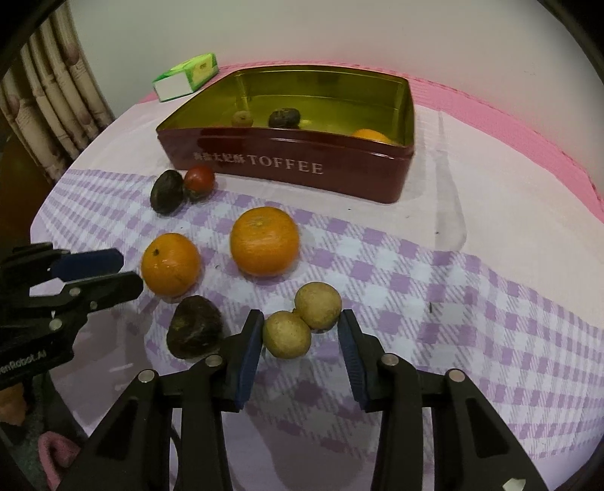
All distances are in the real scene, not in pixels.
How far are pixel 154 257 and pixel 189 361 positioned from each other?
0.220ft

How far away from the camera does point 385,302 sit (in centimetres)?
13.0

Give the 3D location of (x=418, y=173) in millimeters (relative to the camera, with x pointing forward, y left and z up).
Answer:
(179, -106, 74)

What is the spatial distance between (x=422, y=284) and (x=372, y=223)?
55 mm

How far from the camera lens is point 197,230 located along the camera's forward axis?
168mm

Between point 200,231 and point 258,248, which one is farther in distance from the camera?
point 200,231

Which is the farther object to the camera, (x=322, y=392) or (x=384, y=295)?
(x=384, y=295)

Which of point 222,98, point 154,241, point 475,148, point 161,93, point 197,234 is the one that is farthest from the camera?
point 161,93

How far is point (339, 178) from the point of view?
16.0 centimetres

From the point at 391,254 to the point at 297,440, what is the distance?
0.416ft

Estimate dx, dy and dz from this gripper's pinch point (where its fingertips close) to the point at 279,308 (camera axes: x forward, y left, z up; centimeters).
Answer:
(0.5, 1.3, 0.6)

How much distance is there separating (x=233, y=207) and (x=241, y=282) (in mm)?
64

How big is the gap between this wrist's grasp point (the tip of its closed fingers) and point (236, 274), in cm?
5.2

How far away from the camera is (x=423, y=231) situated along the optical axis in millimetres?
151

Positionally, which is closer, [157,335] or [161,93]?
[157,335]

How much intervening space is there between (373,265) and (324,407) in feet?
0.295

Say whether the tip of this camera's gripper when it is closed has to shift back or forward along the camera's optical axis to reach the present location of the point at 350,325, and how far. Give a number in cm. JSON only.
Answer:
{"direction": "back", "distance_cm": 2.8}

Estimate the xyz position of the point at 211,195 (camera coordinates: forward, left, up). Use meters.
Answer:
(0.185, 0.076, 0.053)

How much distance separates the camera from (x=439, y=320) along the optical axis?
0.117 m

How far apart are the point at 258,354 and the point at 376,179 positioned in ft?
0.430

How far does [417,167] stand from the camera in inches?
7.22

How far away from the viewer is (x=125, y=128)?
1.064ft

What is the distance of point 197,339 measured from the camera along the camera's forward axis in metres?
0.104

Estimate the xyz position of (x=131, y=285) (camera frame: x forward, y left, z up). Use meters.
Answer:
(0.112, 0.101, -0.017)

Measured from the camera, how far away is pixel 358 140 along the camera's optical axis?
0.128 m

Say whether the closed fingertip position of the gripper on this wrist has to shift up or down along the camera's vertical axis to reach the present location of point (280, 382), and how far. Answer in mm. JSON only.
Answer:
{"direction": "down", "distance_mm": 32}

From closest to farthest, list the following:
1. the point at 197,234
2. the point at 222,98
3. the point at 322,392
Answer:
the point at 322,392
the point at 197,234
the point at 222,98
